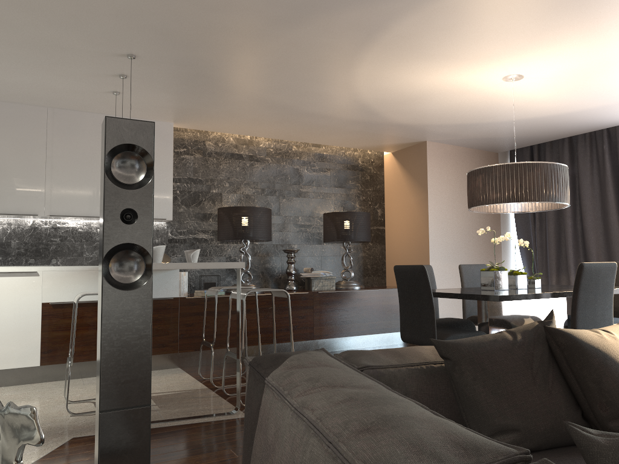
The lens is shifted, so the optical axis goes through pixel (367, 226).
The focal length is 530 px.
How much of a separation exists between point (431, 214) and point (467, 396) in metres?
5.07

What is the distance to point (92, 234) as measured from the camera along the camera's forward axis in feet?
17.8

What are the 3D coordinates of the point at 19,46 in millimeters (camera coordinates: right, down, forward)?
(-2385, -1237, 3643)

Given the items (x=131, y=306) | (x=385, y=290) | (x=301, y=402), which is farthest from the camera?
(x=385, y=290)

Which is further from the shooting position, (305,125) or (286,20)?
(305,125)

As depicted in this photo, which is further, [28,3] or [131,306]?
[28,3]

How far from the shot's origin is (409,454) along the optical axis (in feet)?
2.57

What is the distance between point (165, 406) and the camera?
12.2 feet

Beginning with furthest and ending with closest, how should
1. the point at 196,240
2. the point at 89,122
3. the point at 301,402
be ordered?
the point at 196,240, the point at 89,122, the point at 301,402

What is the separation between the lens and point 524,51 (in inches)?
152

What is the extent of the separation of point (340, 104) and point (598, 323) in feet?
9.89

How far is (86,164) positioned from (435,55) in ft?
11.5

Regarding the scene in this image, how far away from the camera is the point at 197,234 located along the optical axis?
19.7ft

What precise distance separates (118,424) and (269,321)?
4.67m

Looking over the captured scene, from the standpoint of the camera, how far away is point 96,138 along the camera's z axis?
522 cm

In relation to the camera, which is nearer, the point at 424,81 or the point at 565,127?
the point at 424,81

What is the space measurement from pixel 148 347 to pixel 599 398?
1256 millimetres

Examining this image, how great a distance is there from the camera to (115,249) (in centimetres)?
106

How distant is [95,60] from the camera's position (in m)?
3.91

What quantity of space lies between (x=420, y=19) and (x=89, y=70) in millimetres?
2604

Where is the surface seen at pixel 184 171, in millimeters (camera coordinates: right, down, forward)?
(-2066, -623, 5974)

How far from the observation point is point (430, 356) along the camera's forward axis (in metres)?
1.71

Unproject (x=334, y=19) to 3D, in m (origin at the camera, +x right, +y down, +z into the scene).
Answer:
(-0.21, -1.29, 3.32)
